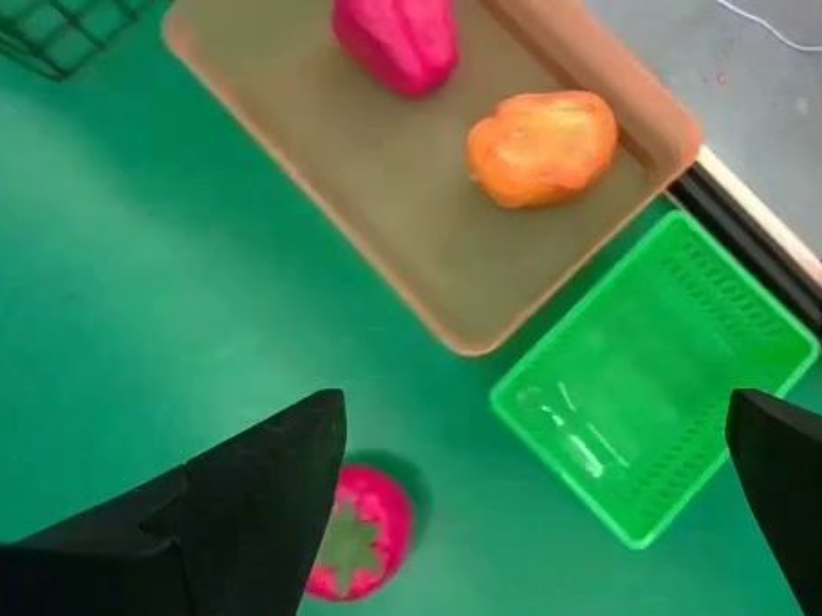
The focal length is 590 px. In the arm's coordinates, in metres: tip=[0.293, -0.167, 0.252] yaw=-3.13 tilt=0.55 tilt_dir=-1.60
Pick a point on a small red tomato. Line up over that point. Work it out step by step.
Small red tomato: at (364, 550)
Spot straight below the gripper: (503, 429)
Error right in the picture ≈ -0.071 m
Error up in the picture ≈ -0.059 m
Picture right, in the arm's axes = (cos(yaw), sin(yaw)) = (cos(-3.13), sin(-3.13)) = (-1.000, -0.012)
Picture up, in the arm's axes = (-sin(yaw), cos(yaw)) = (0.012, -1.000)
Move = error right × picture right + error up × picture up = -0.071 × (-1.000, -0.012) + (-0.059) × (0.012, -1.000) = (0.070, 0.060) m
Target = tip + move = (0.293, -0.167) + (0.070, 0.060) = (0.363, -0.107) m
Length of the move = √(0.070² + 0.060²) = 0.092 m
Lined up already (within 0.02 m)? 0.092 ≥ 0.02, so no
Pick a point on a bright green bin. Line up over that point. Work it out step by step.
Bright green bin: at (676, 335)
Spot straight below the gripper: (503, 429)
Error right in the picture ≈ 0.109 m
Error up in the picture ≈ 0.059 m
Picture right, in the arm's axes = (cos(yaw), sin(yaw)) = (cos(-3.13), sin(-3.13)) = (-1.000, -0.012)
Picture up, in the arm's axes = (-sin(yaw), cos(yaw)) = (0.012, -1.000)
Move = error right × picture right + error up × picture up = 0.109 × (-1.000, -0.012) + 0.059 × (0.012, -1.000) = (-0.108, -0.060) m
Target = tip + move = (0.293, -0.167) + (-0.108, -0.060) = (0.185, -0.227) m
Length of the move = √((-0.108)² + (-0.060)²) = 0.124 m
Lined up already (within 0.02 m)? 0.124 ≥ 0.02, so no
